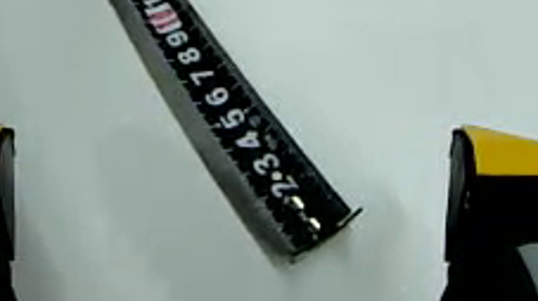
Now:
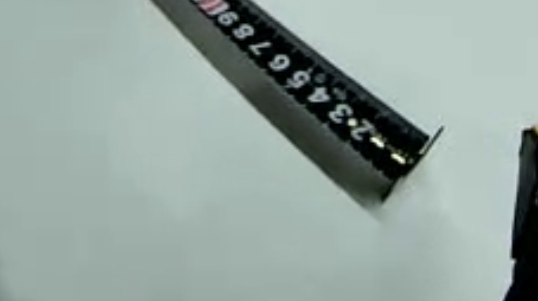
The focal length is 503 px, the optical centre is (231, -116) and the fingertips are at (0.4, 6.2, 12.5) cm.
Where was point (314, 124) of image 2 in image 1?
[234, 173]
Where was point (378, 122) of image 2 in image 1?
[302, 181]
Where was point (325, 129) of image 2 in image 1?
[244, 180]
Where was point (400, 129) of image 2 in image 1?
[324, 193]
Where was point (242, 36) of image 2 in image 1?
[187, 61]
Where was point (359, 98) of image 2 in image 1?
[288, 151]
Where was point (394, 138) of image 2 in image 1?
[315, 202]
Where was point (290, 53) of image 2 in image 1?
[231, 88]
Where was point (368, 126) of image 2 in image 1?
[292, 184]
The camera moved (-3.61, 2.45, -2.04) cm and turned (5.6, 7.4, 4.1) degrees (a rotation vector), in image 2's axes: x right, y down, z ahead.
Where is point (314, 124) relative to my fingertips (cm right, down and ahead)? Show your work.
Match in image 1: (234, 173)
Lens distortion: large, but it has little effect on this depth
Corrected for the turn = (234, 173) rotated by (-5.6, -7.4, -4.1) degrees = (191, 246)
Shift in x = 191 − 314 = -123 px
Pixels from centre = 191 − 231 = -40 px
Depth = (focal length × move right − pixels from centre × move ahead) ÷ shift = (503 × (-3.61) − (-40) × (-2.04)) ÷ (-123) = (-1815.83 − 81.6) ÷ (-123) = -1897.43 ÷ (-123) = 15.4 cm
Right of the camera ≈ 2.8 cm
Down from the camera ≈ 8.1 cm
From the fingertips = (right, down, depth) − fingertips = (2.8, 8.1, 15.4) − (0.4, 6.2, 12.5) = (2.4, 1.9, 2.9) cm
If I closed now, would that point be between the fingertips? no
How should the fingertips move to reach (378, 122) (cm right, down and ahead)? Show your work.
Match in image 1: (302, 181)
Lens distortion: too large to triangulate
Depth by eye ≈ 14.5 cm
Right of the camera ≈ 4.7 cm
Down from the camera ≈ 7.7 cm
From the fingertips = (right, down, depth) − fingertips = (4.7, 7.7, 14.5) − (0.4, 6.2, 12.5) = (4.3, 1.5, 2.0) cm
If I closed now, would that point be between the fingertips? no
